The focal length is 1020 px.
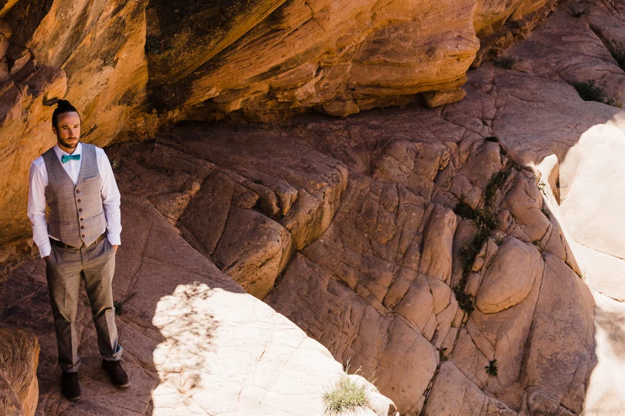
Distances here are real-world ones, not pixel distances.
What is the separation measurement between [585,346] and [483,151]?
7.25ft

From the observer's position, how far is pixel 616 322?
9781 mm

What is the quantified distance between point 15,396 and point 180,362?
1322mm

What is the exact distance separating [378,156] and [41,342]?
4.13 metres

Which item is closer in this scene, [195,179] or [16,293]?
[16,293]

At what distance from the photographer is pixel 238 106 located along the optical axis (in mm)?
10048

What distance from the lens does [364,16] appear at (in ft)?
32.8

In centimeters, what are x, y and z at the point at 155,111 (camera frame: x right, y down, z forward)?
(-145, -90, 961)

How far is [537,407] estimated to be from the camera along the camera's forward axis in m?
9.25

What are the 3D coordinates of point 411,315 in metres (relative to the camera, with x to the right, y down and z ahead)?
(0.92, 0.99, 9.42)

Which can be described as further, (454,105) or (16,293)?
(454,105)

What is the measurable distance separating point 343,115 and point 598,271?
306 centimetres

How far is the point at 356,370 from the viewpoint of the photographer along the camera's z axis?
29.5 ft

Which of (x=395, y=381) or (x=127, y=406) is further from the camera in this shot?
(x=395, y=381)

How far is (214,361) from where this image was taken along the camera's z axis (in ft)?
23.8

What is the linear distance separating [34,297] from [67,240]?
1.35 metres

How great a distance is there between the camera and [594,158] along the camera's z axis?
1067 cm

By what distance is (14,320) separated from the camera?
724cm

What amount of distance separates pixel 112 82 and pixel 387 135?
10.1 ft

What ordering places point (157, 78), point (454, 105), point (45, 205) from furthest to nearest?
point (454, 105) > point (157, 78) > point (45, 205)

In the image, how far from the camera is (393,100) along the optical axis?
10.8 meters

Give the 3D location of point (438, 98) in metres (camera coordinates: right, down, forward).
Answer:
(1.36, -1.18, 10.86)

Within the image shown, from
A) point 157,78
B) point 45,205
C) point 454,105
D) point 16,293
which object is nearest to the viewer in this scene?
point 45,205
